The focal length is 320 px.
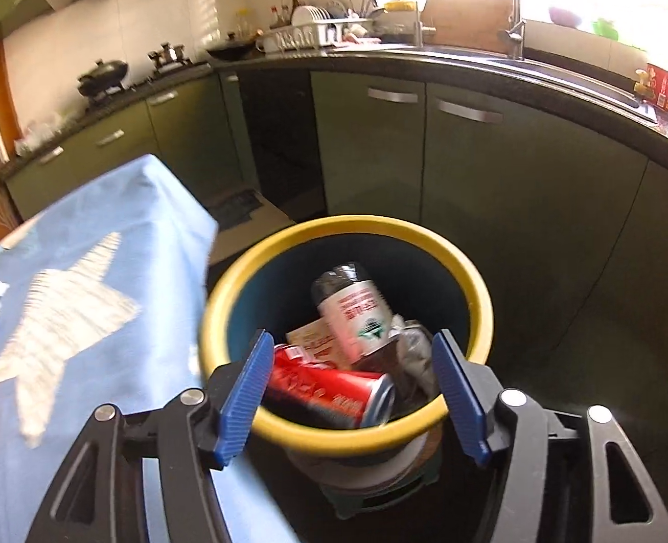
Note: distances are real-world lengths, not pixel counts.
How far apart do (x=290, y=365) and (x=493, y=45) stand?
1009 millimetres

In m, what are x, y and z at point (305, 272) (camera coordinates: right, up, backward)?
(-0.030, -0.001, -0.334)

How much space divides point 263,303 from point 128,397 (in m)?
0.178

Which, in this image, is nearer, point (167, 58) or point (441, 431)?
point (441, 431)

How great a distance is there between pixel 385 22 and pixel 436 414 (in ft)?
4.461

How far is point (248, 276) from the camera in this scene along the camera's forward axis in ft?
0.955

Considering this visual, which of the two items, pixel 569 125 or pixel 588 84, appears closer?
pixel 569 125

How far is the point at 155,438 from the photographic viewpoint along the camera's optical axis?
6.4cm

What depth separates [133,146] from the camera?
122.3 cm

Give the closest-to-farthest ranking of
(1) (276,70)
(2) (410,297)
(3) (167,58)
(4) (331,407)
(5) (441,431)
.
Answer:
(4) (331,407) → (2) (410,297) → (5) (441,431) → (1) (276,70) → (3) (167,58)

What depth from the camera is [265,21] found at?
4.700ft

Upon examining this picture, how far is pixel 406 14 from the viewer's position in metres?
0.882

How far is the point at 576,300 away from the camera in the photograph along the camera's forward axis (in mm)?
433

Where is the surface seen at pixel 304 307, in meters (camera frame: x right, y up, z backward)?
(-0.033, -0.040, -0.352)

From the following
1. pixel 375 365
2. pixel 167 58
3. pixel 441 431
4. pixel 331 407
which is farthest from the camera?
pixel 167 58

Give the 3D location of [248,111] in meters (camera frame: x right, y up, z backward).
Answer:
(-0.373, 0.675, -1.187)

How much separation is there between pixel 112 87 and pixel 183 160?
634 millimetres

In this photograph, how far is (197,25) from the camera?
1.393 m

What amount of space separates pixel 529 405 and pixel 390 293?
0.269m

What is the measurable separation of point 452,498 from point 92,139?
190.4cm

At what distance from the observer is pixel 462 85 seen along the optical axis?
42.4 centimetres

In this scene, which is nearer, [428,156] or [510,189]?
[510,189]

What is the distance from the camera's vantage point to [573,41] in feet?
1.663
